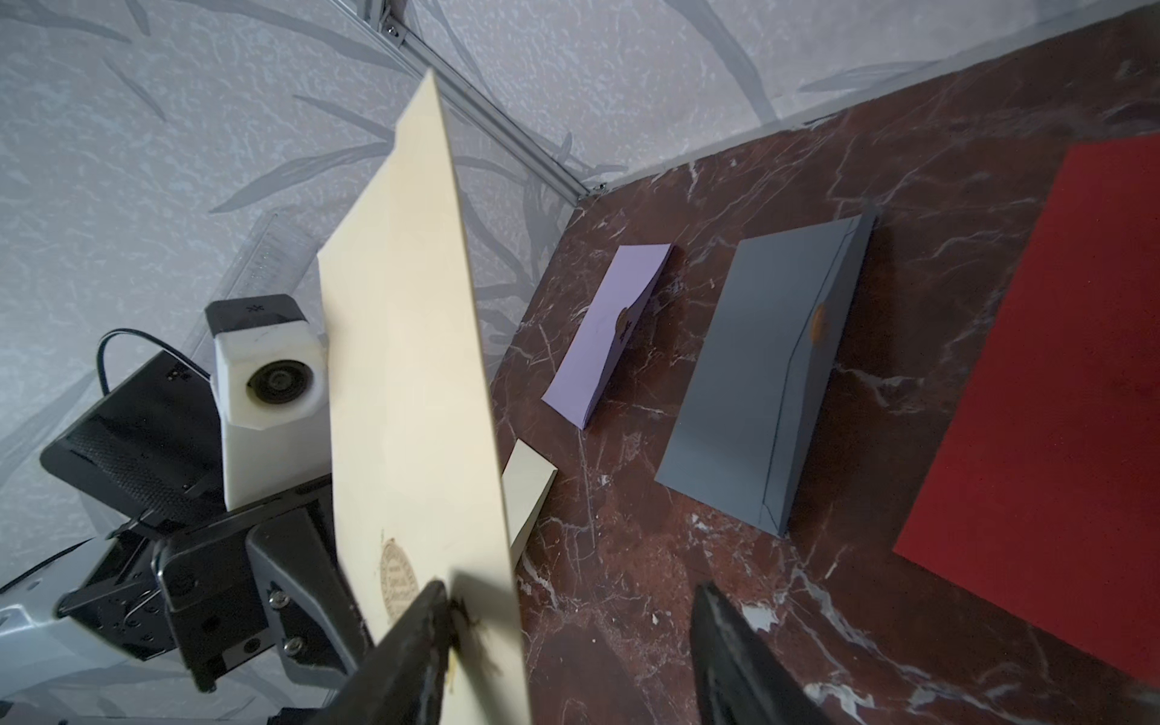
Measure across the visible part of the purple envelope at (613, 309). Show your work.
Real span ≈ 21.8 cm
Edge pixels: (562, 414), (646, 245)
Span in pixels = sqrt((646 - 562)^2 + (414 - 245)^2) = 189 px
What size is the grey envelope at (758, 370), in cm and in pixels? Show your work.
Real span ≈ 21.9 cm
Edge pixels: (719, 509), (800, 228)
Span in pixels = sqrt((800 - 719)^2 + (509 - 228)^2) = 292 px
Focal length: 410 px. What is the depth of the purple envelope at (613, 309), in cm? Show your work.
Distance = focal length * real span / span in pixels = 410 * 21.8 / 189 = 47.3 cm
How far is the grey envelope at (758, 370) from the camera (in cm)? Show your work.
Distance = focal length * real span / span in pixels = 410 * 21.9 / 292 = 30.8 cm
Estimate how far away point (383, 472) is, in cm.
12.1
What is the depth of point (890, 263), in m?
0.27
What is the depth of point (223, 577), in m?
0.16
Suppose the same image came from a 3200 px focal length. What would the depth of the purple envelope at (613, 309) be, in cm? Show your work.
Distance = focal length * real span / span in pixels = 3200 * 21.8 / 189 = 369.1 cm
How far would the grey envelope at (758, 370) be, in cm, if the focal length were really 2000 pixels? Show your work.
Distance = focal length * real span / span in pixels = 2000 * 21.9 / 292 = 150.0 cm
